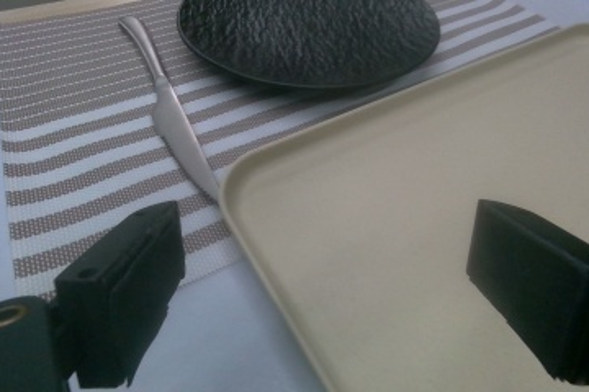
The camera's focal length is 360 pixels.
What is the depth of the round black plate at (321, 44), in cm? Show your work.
Physical size: about 18.3 cm
Edge pixels: (185, 44), (437, 44)
Size in the image = 437 - 185 = 252 px
Distance = focal length * physical size / size in the image = 360 * 18.3 / 252 = 26.1 cm
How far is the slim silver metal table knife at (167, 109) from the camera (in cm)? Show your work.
Physical size: about 1.9 cm
Edge pixels: (152, 116), (179, 104)
Size in the image = sqrt((179 - 152)^2 + (116 - 104)^2) = 30 px
Distance = focal length * physical size / size in the image = 360 * 1.9 / 30 = 22.8 cm
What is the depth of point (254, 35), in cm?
28.6
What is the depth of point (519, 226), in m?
0.078
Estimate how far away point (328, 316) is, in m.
0.159
